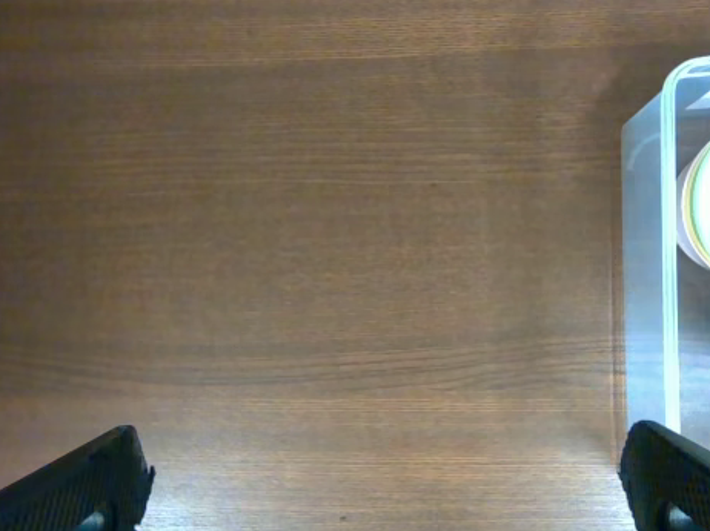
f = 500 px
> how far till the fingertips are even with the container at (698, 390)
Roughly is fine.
around 246 mm
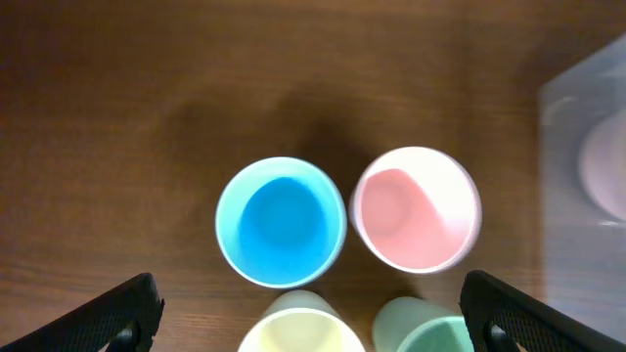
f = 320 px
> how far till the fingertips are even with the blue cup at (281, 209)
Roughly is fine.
around 166 mm
